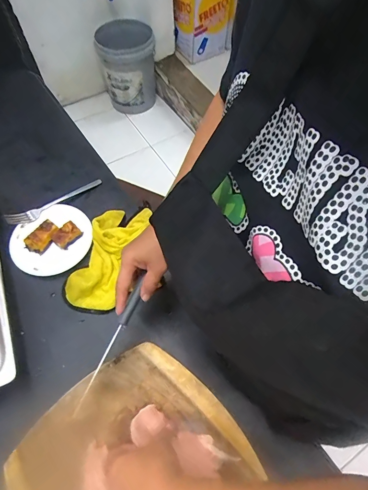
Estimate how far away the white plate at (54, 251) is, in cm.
60.2
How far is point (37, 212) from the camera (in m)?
0.638
